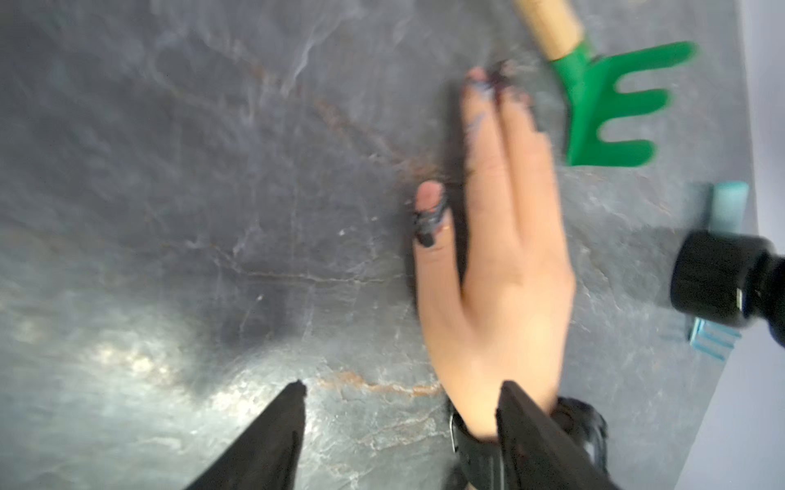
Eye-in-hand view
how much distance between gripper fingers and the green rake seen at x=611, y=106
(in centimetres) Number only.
19.8
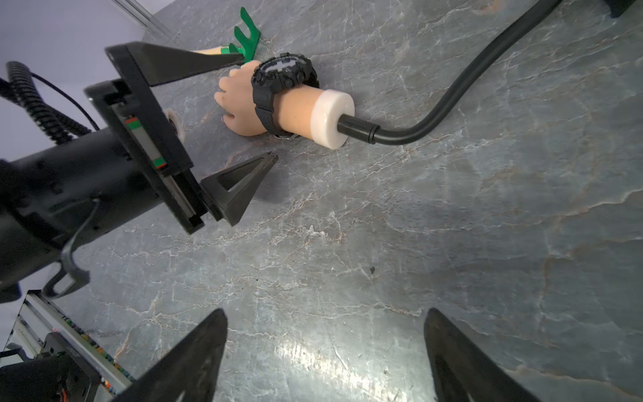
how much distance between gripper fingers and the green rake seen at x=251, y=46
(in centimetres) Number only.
37.5
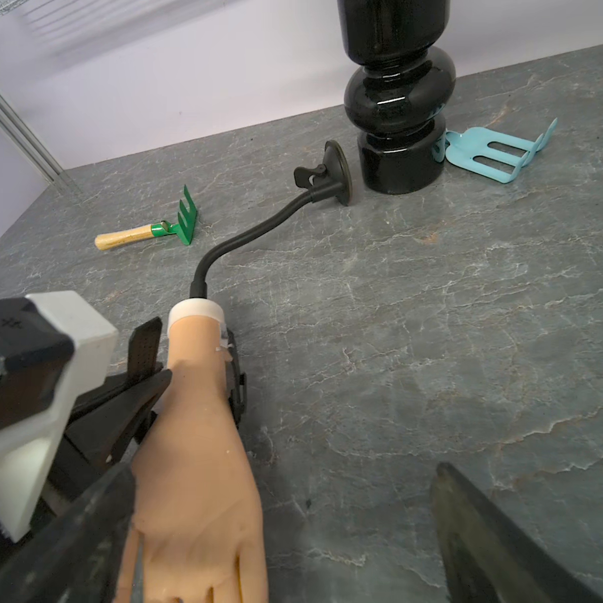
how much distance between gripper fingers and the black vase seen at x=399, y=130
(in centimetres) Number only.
32.0
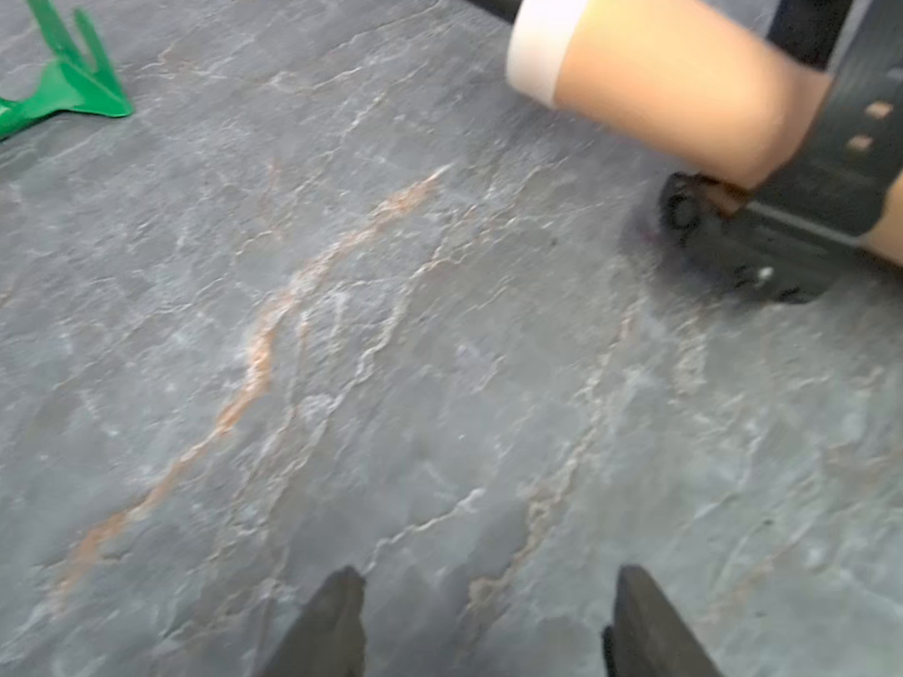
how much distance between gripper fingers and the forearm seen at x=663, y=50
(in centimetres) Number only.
13.0
